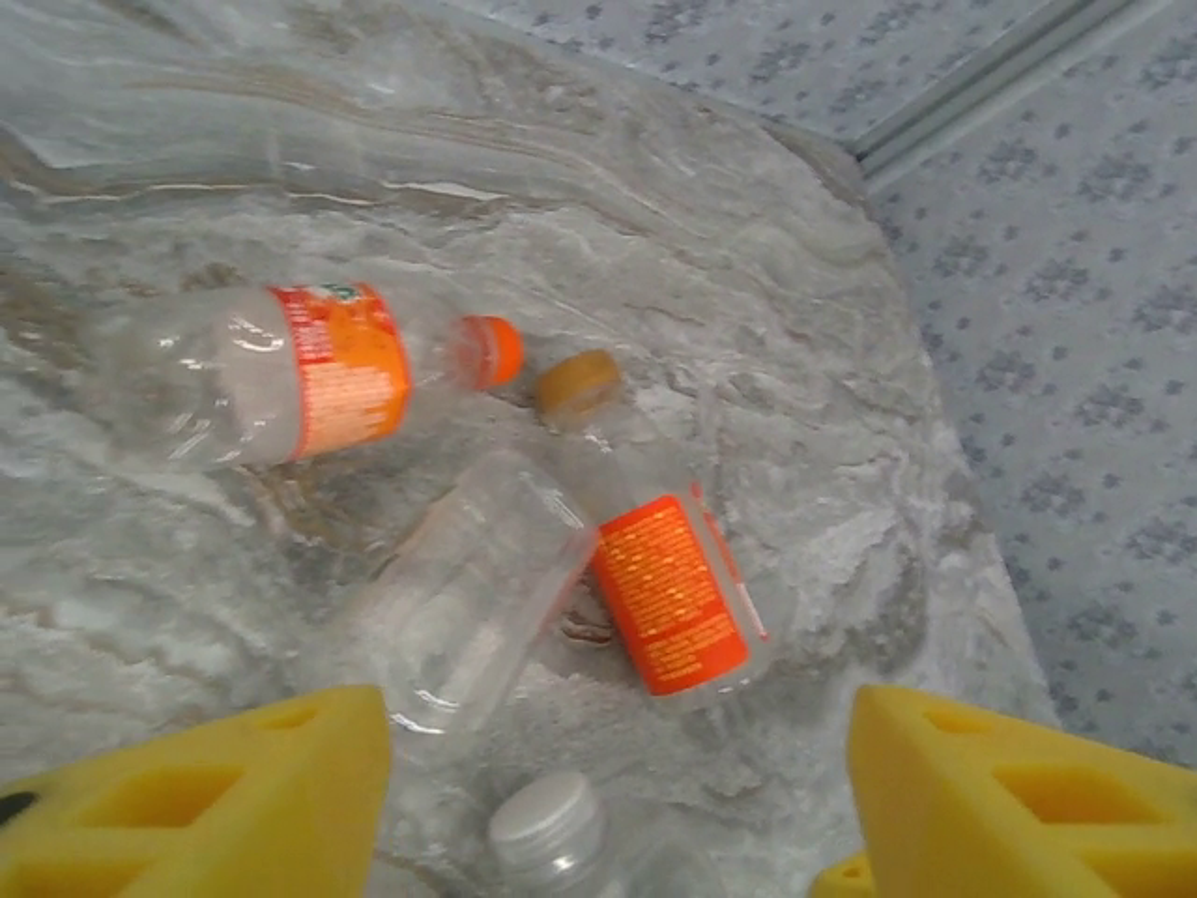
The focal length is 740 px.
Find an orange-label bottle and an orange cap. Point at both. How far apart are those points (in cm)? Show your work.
Orange-label bottle: pixel (674, 590), depth ≈ 30.2 cm
Orange cap: pixel (500, 350), depth ≈ 30.8 cm
Difference in the image plane ≈ 12.3 cm
Depth difference = 30.8 - 30.2 = 0.6 cm
Distance = √(difference in the image plane² + depth difference²) = √(12.3² + 0.6²) = 12.3 cm
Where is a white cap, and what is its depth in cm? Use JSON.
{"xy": [541, 824], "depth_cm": 25.4}
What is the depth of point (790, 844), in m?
0.37
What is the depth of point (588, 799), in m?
0.26
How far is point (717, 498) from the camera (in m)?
0.41
